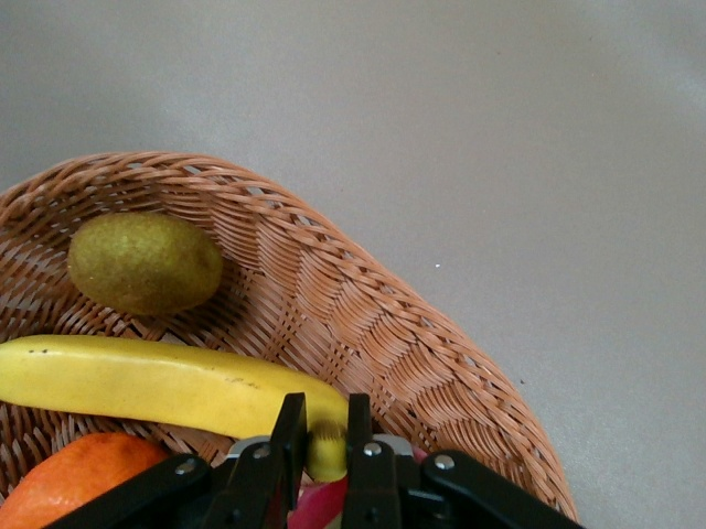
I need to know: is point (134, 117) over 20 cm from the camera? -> Yes
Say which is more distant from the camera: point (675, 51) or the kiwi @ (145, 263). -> It's point (675, 51).
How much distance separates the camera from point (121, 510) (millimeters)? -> It's 94 mm away.
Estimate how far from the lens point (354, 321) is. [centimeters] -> 21.9 cm from the camera.
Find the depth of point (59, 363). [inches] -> Close to 7.5 in.
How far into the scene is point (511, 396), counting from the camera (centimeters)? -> About 18.5 cm.
